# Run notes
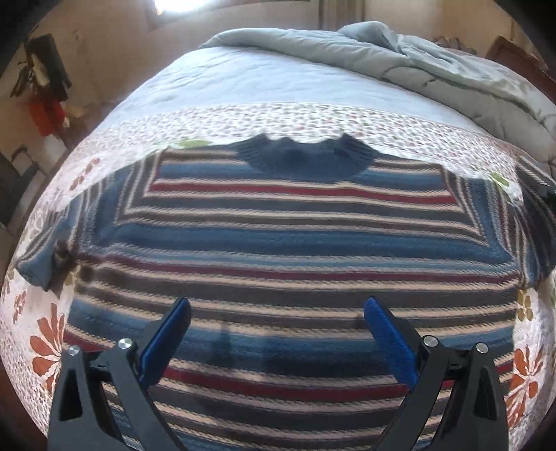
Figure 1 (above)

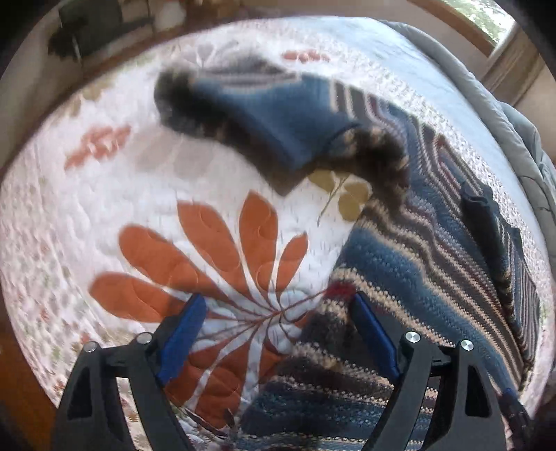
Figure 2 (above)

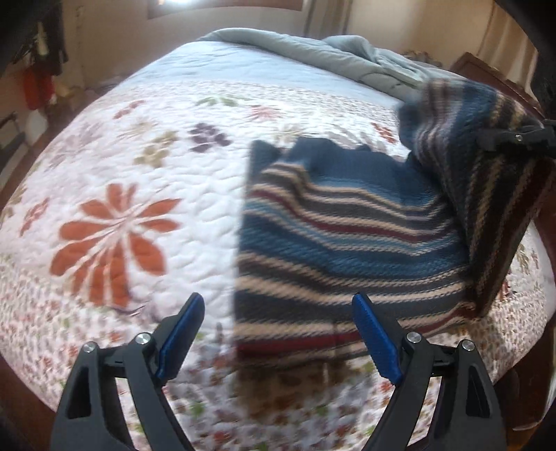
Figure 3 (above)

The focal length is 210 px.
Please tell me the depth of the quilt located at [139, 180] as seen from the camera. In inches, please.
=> 8.7 in
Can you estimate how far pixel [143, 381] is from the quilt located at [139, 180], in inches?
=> 9.7 in
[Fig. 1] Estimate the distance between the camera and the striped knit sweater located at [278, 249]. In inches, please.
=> 7.4 in
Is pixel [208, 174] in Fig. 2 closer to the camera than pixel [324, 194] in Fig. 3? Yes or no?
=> yes
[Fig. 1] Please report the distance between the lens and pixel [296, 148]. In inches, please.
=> 10.4 in
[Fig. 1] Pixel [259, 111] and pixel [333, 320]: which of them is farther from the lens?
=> pixel [259, 111]
